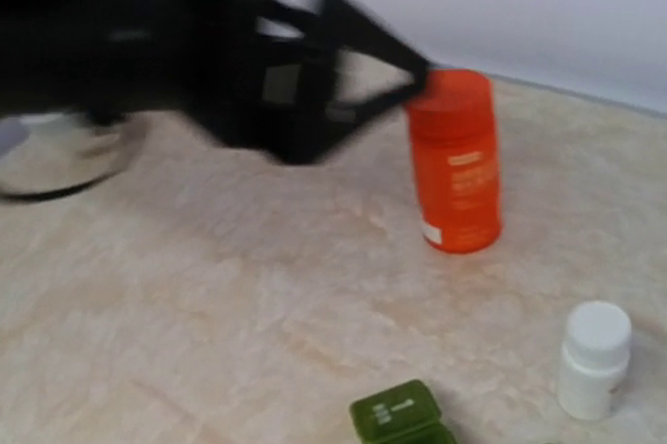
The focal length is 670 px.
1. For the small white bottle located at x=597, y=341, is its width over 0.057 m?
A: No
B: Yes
A
